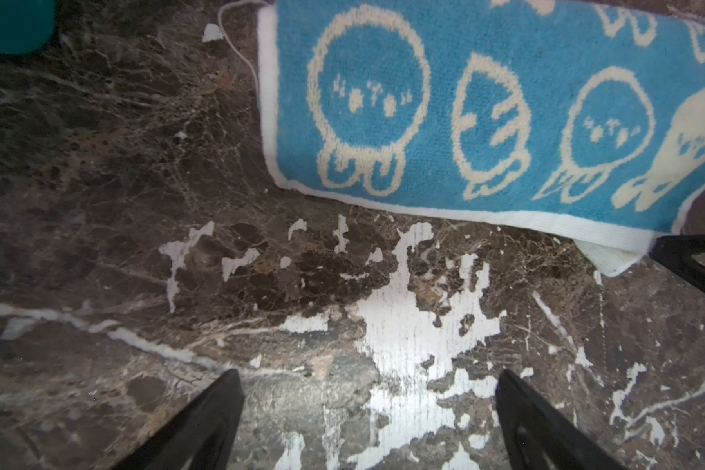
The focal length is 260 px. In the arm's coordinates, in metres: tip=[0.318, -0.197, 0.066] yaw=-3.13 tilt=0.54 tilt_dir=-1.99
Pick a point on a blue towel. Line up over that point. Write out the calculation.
Blue towel: pixel (554, 116)
Going straight down, the gripper lands at: (338, 332)
Offset right in the picture ≈ 0.088 m
Offset up in the picture ≈ 0.100 m
Picture right, in the arm's axes = (cos(yaw), sin(yaw)) = (cos(-3.13), sin(-3.13)) = (-1.000, -0.012)
Picture up, in the arm's axes = (-sin(yaw), cos(yaw)) = (0.012, -1.000)
Move = offset right × picture right + offset up × picture up = 0.088 × (-1.000, -0.012) + 0.100 × (0.012, -1.000) = (-0.087, -0.101) m
Goal = tip + move = (0.318, -0.197) + (-0.087, -0.101) = (0.231, -0.298) m
Distance to move = √((-0.087)² + (-0.101)²) = 0.133 m
Lined up to begin with (within 0.02 m)? 0.133 ≥ 0.02, so no
